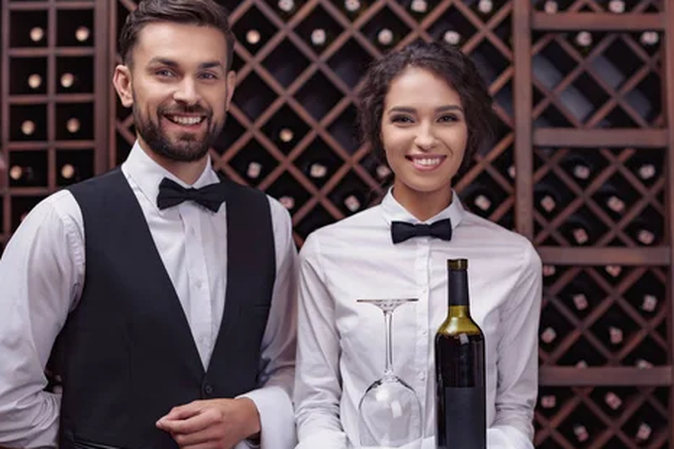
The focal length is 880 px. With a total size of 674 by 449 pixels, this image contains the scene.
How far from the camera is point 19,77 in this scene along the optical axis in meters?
2.51

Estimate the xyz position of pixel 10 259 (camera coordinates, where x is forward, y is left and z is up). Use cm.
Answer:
(151, 55, -6)

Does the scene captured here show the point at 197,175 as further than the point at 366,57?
No

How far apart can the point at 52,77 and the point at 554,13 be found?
4.50ft

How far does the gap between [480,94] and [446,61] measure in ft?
0.31

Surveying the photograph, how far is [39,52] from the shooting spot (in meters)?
2.44

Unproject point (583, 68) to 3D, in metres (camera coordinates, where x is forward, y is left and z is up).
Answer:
(2.33, -0.66, 0.42)

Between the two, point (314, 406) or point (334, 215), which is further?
point (334, 215)

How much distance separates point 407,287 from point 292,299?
0.26 metres

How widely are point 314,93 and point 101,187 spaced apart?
1.10 m

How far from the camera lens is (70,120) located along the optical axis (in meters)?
2.48

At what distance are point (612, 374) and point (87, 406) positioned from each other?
1376 millimetres

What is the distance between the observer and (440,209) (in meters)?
1.67

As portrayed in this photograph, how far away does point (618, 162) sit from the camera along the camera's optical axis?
7.62 feet

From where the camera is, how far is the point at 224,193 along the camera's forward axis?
66.1 inches

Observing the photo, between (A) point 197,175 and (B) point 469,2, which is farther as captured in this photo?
(B) point 469,2

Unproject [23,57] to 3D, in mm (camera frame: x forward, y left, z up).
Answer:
(2470, 870, 464)

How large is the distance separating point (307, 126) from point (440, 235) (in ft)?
3.10

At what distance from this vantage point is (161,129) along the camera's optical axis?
154 centimetres

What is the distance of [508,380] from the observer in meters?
1.58

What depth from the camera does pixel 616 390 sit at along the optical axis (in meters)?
2.42
